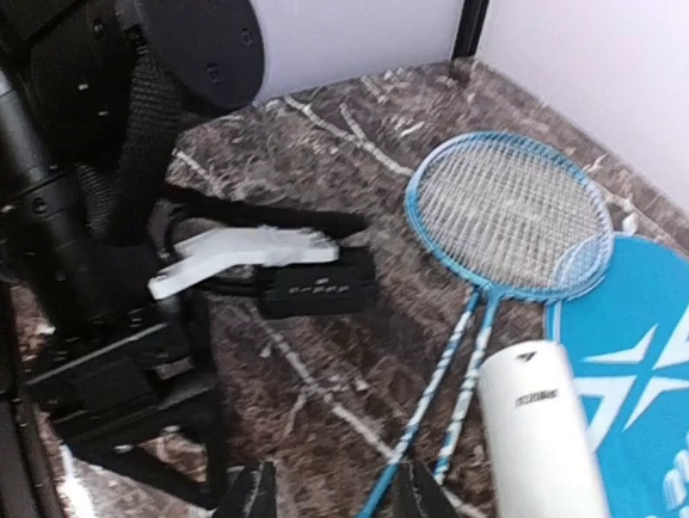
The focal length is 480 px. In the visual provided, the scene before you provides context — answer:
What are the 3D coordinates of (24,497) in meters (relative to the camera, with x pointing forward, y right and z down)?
(0.237, -0.205, 0.157)

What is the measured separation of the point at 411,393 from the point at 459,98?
1.430 ft

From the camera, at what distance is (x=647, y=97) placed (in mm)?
534

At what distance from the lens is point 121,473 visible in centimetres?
16.9

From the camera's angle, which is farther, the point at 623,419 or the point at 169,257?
the point at 623,419

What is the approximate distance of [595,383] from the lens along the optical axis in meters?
0.328

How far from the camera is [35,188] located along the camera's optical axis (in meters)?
0.141

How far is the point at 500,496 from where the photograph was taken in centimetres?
25.3

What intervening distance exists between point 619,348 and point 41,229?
0.401 m

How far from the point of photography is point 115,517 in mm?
244

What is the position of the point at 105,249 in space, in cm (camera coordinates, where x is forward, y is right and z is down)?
(15.9, -8.6, -0.3)

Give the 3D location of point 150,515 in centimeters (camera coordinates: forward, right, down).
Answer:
(25.0, -11.7, 15.8)

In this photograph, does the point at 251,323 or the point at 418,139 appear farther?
the point at 418,139

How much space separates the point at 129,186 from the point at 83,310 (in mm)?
65

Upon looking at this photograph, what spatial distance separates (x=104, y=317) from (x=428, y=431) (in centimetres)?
22.8

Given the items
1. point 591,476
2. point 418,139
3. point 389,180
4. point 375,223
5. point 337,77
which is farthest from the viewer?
point 337,77

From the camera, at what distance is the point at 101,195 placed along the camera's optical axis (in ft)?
0.444

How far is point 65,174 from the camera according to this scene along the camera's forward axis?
147mm

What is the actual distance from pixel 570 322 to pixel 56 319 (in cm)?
36.4

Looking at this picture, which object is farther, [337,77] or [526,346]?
[337,77]

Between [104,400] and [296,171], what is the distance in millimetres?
353

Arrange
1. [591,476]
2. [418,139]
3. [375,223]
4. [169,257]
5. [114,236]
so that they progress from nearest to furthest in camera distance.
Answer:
[114,236] < [169,257] < [591,476] < [375,223] < [418,139]

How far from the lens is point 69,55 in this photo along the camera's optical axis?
0.105 meters
